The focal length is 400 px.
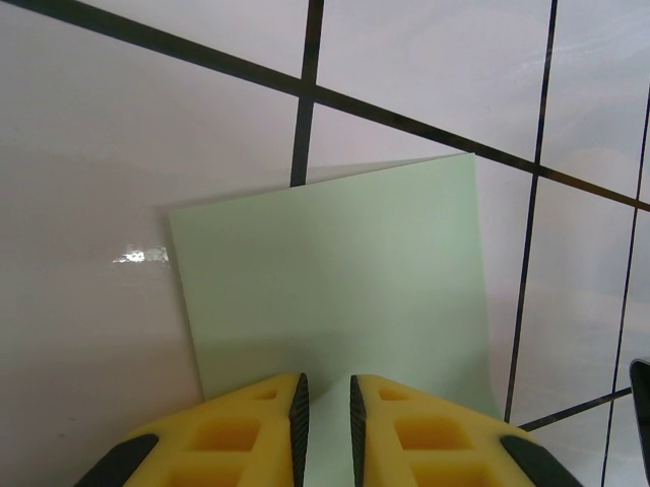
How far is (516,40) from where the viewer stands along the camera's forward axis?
0.13 m

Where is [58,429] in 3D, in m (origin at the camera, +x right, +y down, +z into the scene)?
(-0.045, 0.031, 0.068)

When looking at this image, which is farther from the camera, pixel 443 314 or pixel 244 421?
pixel 443 314

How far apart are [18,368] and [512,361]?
14.8 centimetres

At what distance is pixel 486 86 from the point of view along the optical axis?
127mm

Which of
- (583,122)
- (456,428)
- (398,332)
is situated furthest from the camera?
(583,122)

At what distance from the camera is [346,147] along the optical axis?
0.10 meters

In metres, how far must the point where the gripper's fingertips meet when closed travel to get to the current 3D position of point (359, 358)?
0.01

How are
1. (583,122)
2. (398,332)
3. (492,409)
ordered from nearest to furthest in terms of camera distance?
(398,332)
(492,409)
(583,122)

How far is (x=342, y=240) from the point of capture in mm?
99

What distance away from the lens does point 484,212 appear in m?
0.13

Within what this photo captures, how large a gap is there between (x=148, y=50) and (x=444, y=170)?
83mm

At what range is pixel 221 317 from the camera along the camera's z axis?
83 millimetres

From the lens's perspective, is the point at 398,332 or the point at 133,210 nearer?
the point at 133,210

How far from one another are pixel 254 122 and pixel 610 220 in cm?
18.3

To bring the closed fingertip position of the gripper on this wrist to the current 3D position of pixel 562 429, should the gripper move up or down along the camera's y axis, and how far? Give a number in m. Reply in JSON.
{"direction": "down", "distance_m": 0.047}

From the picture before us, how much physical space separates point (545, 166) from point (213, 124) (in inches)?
5.03

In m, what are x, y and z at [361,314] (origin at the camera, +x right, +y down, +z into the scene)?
(0.010, 0.018, 0.104)

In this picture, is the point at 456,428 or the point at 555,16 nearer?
the point at 456,428

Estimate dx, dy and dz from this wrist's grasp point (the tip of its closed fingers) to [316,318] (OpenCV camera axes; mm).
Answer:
(-3, -17, 3)

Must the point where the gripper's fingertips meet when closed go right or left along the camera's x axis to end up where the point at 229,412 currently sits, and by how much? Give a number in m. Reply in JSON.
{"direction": "left", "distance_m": 0.018}

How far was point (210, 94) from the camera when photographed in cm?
7.8

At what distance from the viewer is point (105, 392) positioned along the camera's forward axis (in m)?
0.07

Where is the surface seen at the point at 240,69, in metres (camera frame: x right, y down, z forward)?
(-0.017, -0.036, 0.081)

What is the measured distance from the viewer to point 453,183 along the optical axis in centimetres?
12.1

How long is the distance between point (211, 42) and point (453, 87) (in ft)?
0.24

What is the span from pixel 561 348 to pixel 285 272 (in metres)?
0.14
